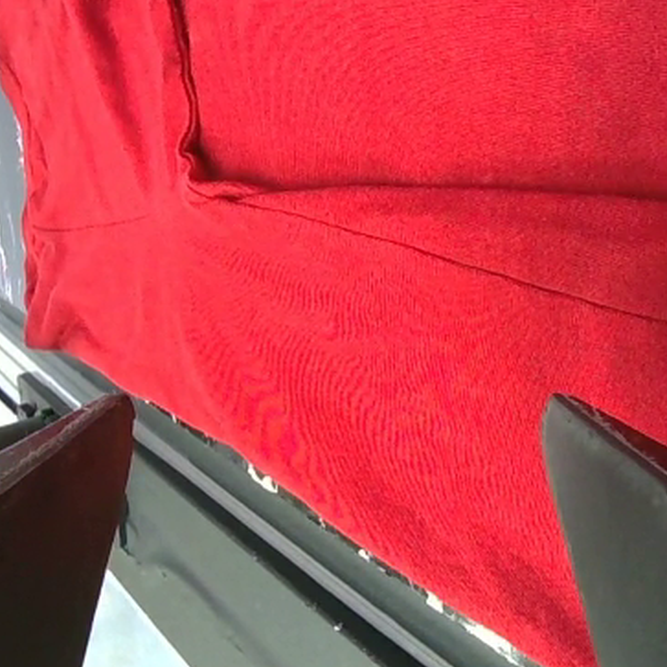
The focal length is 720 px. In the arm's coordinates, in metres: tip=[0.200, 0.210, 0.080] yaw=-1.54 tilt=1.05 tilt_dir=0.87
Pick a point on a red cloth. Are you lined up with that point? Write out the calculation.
Red cloth: pixel (403, 157)
Where the gripper would land if lowered straight down: (522, 358)
Offset right in the picture ≈ -0.043 m
Offset up in the picture ≈ 0.049 m
Picture right, in the arm's axes = (cos(yaw), sin(yaw)) = (cos(-1.54), sin(-1.54)) = (0.031, -1.000)
Picture up, in the arm's axes = (-sin(yaw), cos(yaw)) = (1.000, 0.031)
Move = offset right × picture right + offset up × picture up = -0.043 × (0.031, -1.000) + 0.049 × (1.000, 0.031) = (0.048, 0.045) m
New position = tip + move = (0.200, 0.210) + (0.048, 0.045) = (0.248, 0.255) m
Distance to move = √(0.048² + 0.045²) = 0.066 m
Lined up (within 0.02 m)? 0.066 ≥ 0.02, so no
